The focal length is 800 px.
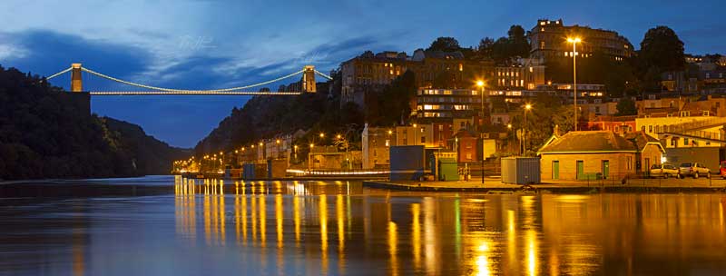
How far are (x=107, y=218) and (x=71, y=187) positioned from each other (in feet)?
170

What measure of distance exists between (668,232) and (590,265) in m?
6.45

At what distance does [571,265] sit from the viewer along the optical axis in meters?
13.2

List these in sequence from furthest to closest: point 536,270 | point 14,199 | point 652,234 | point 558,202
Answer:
point 14,199 > point 558,202 > point 652,234 > point 536,270

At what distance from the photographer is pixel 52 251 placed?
16.0m

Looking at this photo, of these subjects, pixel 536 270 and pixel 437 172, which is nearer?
pixel 536 270

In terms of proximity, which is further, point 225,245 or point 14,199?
point 14,199

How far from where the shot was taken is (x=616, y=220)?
22.7 metres

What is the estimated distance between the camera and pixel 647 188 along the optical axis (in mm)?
42656

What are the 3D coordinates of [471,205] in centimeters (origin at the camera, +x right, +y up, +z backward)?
(419, -261, -3077)

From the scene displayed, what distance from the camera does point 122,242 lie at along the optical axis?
1770cm

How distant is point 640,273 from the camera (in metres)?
12.3

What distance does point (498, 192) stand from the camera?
41.9 meters

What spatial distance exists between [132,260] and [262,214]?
12337 millimetres

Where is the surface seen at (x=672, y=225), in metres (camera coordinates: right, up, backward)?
(8.06, -2.28, -20.73)

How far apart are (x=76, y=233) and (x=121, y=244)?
3.50 meters

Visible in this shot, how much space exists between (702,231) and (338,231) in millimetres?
8680

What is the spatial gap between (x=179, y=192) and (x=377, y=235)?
123 ft

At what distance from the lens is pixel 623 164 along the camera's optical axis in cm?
5675

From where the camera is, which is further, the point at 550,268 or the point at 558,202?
the point at 558,202

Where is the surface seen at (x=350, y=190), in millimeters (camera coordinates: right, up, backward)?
(-804, -3425, -52312)

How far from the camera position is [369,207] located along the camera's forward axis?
3059 centimetres

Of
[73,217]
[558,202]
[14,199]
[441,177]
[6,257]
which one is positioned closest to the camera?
[6,257]
